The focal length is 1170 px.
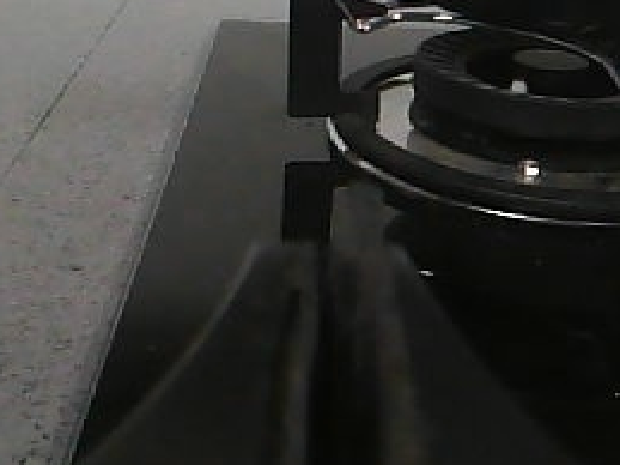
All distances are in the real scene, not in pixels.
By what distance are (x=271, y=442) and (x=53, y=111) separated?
442 mm

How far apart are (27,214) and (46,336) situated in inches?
3.36

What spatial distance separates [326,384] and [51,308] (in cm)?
25.0

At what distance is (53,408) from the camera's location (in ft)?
1.008

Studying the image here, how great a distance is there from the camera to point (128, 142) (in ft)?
1.571

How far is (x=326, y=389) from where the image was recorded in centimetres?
11.4

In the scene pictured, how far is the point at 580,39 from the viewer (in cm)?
38.5

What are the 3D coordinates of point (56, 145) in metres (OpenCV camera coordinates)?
(-0.102, -0.035, 0.473)

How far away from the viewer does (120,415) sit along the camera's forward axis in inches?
11.81

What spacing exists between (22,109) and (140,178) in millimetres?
95

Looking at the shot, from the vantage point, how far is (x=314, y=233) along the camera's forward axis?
0.395 metres

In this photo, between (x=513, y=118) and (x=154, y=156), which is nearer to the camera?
(x=513, y=118)

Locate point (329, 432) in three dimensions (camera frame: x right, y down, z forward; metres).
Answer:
(0.002, 0.018, 0.110)

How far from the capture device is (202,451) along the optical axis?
0.081 metres

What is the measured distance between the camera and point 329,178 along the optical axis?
446 millimetres

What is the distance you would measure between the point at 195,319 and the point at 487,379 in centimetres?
25.4

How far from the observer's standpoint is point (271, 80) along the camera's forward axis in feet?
1.825

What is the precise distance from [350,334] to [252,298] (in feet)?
0.034

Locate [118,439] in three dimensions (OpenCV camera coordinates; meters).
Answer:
(-0.013, 0.014, 0.083)
